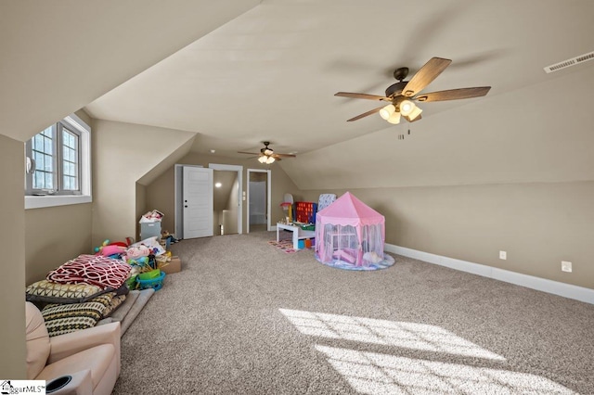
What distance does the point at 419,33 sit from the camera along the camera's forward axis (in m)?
1.72

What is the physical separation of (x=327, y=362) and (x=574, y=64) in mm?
3356

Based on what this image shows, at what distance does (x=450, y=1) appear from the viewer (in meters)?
1.43

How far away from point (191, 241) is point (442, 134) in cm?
597

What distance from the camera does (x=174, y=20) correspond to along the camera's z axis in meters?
1.02

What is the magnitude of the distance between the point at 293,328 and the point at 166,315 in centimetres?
133

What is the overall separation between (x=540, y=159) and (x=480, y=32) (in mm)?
2286

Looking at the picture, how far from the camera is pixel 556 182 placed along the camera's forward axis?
2.99 meters

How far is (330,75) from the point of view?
2311 millimetres

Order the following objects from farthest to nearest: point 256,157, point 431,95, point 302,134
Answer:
point 256,157 → point 302,134 → point 431,95

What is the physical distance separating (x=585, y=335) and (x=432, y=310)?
121 centimetres

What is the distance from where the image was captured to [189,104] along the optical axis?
9.89 feet

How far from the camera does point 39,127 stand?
3.06 feet

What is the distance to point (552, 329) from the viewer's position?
2172 millimetres

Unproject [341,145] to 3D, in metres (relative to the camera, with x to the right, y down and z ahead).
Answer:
(0.99, -1.17, 5.11)

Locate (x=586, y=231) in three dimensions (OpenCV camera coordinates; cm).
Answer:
(351, 41, 278)

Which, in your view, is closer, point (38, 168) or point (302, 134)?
point (38, 168)

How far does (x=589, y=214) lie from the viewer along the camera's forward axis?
2744 millimetres

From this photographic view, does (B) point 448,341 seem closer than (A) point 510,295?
Yes

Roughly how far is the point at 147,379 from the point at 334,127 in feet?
12.8

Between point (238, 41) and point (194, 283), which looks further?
point (194, 283)

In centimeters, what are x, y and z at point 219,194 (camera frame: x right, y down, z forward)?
(-295, -12, 870)

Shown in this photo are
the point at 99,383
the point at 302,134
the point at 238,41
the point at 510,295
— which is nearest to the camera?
the point at 99,383
